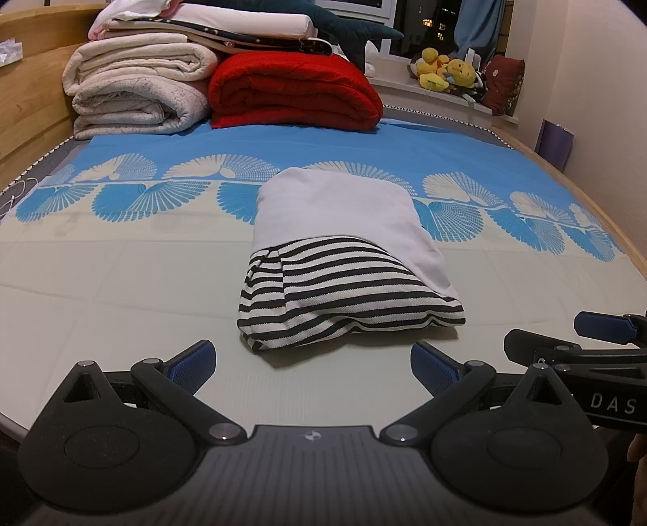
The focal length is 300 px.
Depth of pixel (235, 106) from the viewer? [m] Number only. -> 0.838
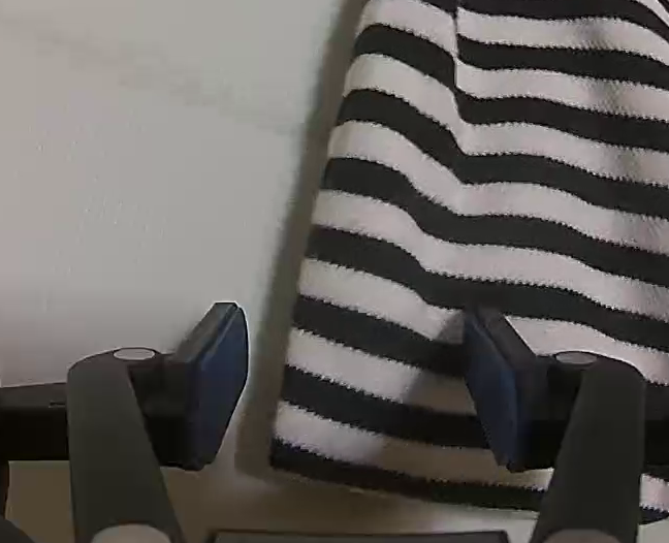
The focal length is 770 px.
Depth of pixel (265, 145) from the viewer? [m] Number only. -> 0.200
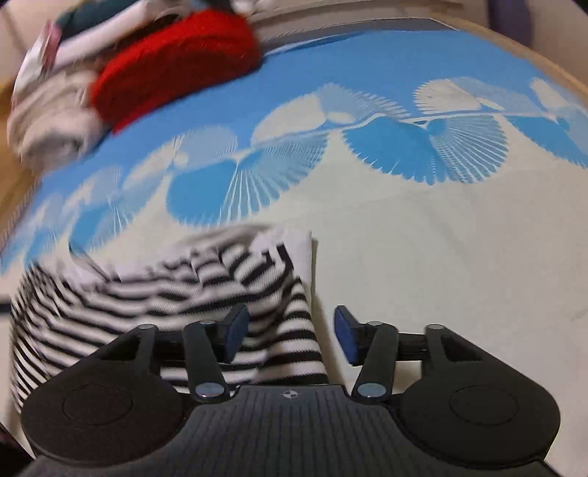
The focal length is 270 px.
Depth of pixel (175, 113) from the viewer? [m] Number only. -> 0.680
